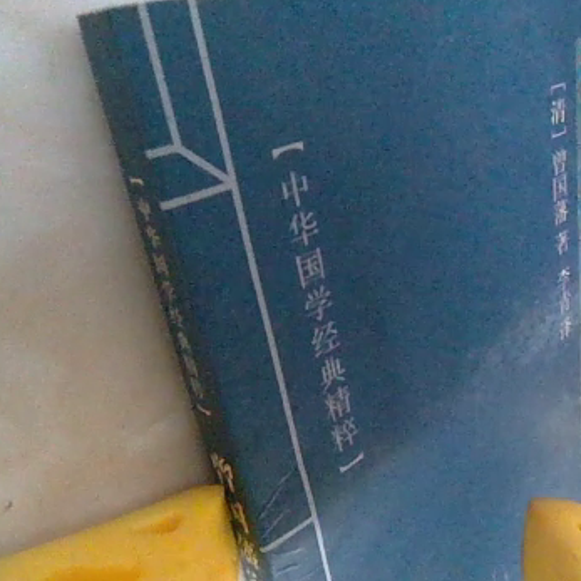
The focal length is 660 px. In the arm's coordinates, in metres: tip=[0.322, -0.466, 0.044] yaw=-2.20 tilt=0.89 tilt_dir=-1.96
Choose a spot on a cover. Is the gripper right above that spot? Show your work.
Cover: at (407, 317)
Going straight down, the gripper lands at: (349, 501)
Offset right in the picture ≈ 0.013 m
Offset up in the picture ≈ 0.026 m
Picture right, in the arm's axes = (cos(yaw), sin(yaw)) = (cos(-2.20), sin(-2.20)) = (-0.589, -0.808)
Picture up, in the arm's axes = (-sin(yaw), cos(yaw)) = (0.808, -0.589)
Move = offset right * picture right + offset up * picture up = 0.013 * (-0.589, -0.808) + 0.026 * (0.808, -0.589) = (0.013, -0.026) m
Target = tip + move = (0.322, -0.466) + (0.013, -0.026) = (0.335, -0.492) m
Length of the move = sqrt(0.013^2 + (-0.026)^2) = 0.029 m
Lined up (within 0.02 m)? 0.029 >= 0.02, so no
